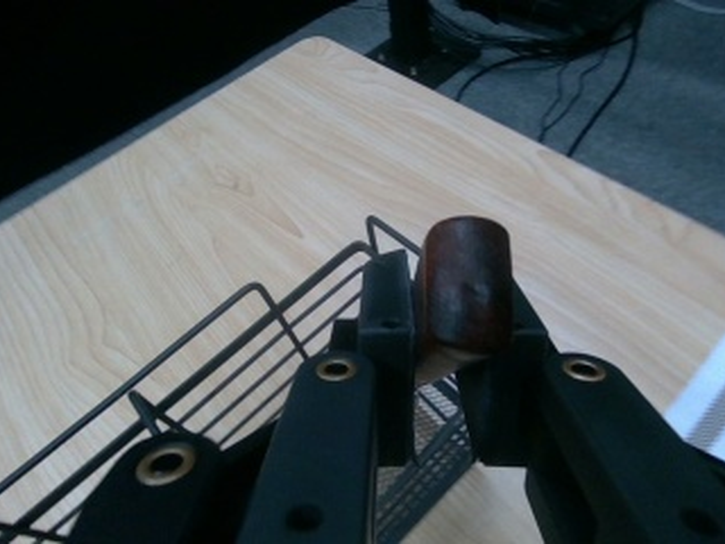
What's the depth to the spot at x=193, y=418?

31.7cm

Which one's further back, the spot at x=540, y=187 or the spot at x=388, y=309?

the spot at x=540, y=187

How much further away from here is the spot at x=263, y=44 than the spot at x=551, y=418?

139.3cm

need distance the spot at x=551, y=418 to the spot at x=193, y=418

29.2cm

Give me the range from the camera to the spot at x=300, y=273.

36.9cm

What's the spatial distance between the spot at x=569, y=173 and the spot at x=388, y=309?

34.6cm

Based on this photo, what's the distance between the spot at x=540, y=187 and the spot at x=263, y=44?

131.3cm

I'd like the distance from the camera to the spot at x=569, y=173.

37.9cm

